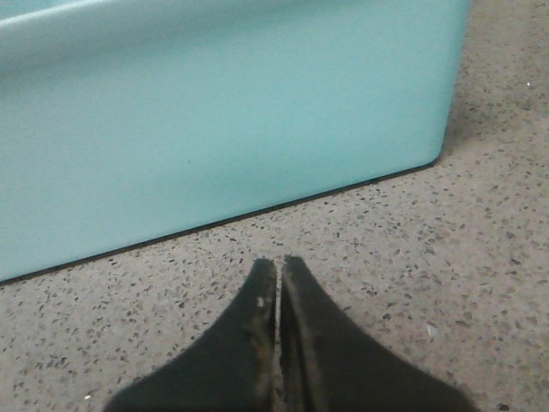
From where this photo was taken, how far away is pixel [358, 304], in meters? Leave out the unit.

0.152

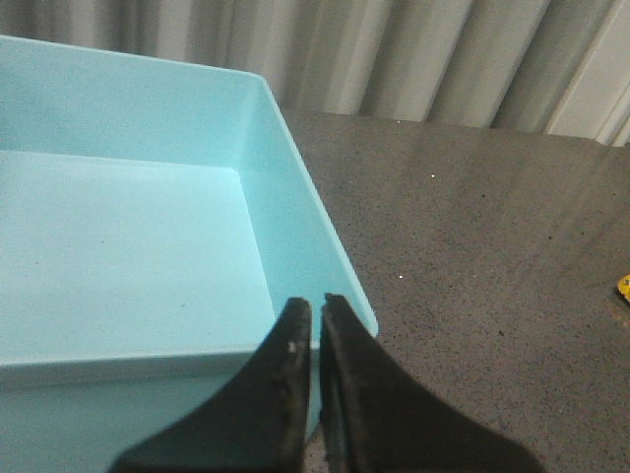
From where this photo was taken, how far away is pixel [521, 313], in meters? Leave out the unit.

0.439

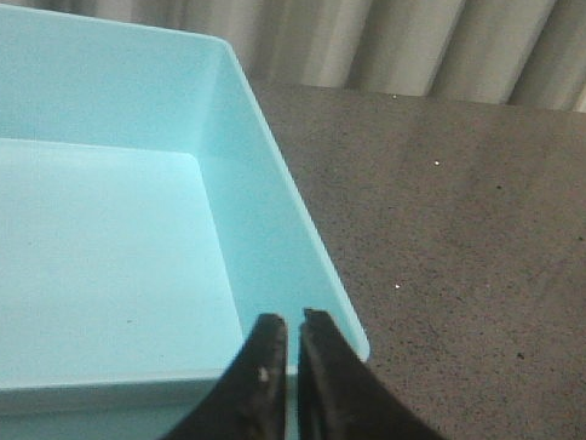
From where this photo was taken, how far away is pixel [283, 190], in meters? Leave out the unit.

0.309

